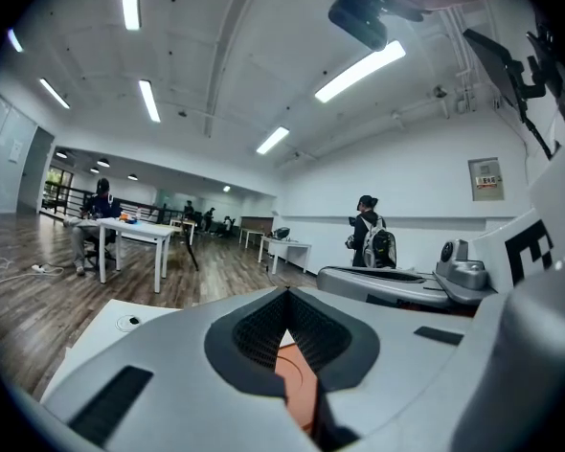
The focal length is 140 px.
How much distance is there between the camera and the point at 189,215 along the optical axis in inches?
196.32

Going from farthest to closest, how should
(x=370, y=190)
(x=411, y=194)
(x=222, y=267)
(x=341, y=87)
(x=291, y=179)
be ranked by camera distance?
(x=291, y=179) > (x=222, y=267) > (x=370, y=190) > (x=411, y=194) > (x=341, y=87)

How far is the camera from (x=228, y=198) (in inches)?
221.27

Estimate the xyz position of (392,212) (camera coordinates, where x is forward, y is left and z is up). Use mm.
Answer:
(1989, -1764, 202)

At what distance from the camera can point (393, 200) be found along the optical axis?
1.982m

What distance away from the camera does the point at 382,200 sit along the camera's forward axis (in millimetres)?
2139

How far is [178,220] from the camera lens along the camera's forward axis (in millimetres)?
3841

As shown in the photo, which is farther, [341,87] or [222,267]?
[222,267]

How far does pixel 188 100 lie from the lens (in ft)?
7.369

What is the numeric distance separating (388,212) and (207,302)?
290.6cm

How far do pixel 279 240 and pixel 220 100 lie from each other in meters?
3.402

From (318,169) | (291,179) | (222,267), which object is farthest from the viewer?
(291,179)

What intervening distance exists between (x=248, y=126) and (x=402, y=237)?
398.9 cm

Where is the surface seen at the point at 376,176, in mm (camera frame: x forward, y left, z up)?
(2239, -1702, 873)

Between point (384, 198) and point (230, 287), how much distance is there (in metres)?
2.880

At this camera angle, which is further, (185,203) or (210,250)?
(185,203)

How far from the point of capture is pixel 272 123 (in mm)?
2858

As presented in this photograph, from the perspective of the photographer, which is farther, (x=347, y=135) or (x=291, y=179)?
(x=291, y=179)

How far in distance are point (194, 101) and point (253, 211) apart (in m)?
4.264

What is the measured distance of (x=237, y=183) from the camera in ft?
13.958

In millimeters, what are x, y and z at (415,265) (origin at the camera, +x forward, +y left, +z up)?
(1636, -1920, -613)

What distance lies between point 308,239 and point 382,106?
325.9 centimetres

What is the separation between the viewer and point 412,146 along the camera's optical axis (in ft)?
5.444
